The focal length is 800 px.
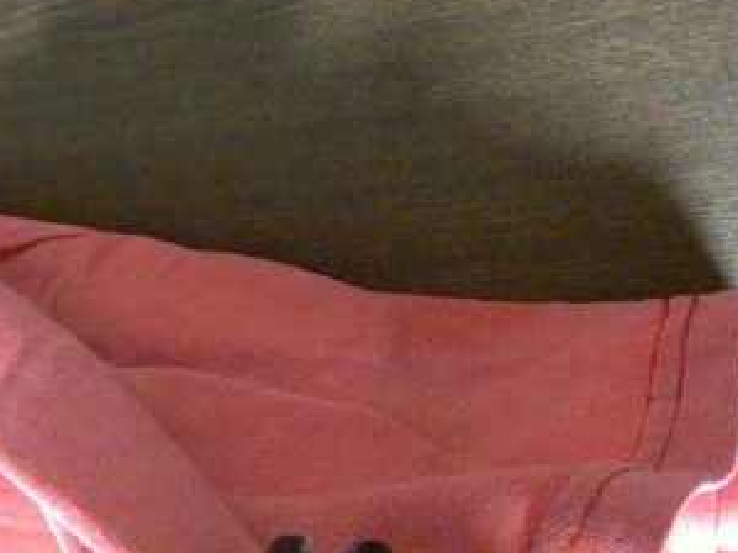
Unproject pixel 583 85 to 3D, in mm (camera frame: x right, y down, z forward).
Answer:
(57, -51, 215)

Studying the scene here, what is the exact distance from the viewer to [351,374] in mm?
237

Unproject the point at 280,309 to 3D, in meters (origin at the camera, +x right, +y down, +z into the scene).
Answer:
(-0.027, 0.010, 0.244)

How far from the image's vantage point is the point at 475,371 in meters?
0.229

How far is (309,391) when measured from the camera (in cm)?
23.9

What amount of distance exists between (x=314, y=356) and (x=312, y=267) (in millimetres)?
29

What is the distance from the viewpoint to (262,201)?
0.826ft

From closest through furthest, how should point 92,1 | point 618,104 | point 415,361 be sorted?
point 618,104 → point 415,361 → point 92,1

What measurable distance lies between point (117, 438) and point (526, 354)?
0.392 feet

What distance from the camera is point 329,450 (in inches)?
9.11

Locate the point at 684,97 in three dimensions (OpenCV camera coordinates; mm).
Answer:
(80, -46, 209)

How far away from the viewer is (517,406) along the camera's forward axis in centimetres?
22.2

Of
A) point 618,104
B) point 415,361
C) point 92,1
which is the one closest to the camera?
point 618,104

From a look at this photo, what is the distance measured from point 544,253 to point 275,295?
0.081m

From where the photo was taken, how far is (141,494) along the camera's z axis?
0.723 feet

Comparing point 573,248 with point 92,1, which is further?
point 92,1

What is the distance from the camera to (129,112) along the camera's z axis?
0.857 feet

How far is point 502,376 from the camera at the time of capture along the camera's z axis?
0.226m

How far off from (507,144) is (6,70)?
6.92 inches

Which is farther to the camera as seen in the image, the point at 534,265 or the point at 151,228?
the point at 151,228

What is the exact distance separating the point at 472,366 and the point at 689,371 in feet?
0.186

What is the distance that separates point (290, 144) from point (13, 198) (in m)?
0.112

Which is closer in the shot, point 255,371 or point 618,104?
point 618,104
